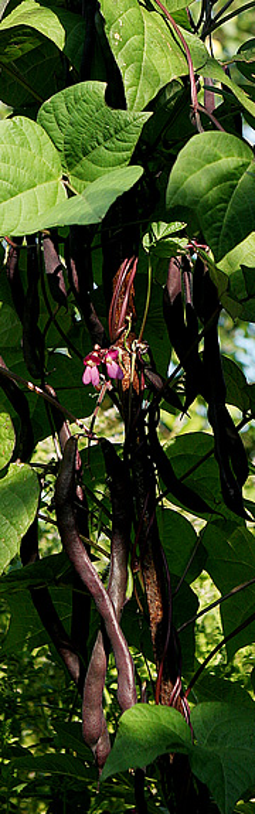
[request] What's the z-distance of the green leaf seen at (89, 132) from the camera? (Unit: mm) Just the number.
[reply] 659
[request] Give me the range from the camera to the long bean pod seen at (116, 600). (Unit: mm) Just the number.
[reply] 731
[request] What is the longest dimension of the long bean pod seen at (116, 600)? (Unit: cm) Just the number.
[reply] 19.5
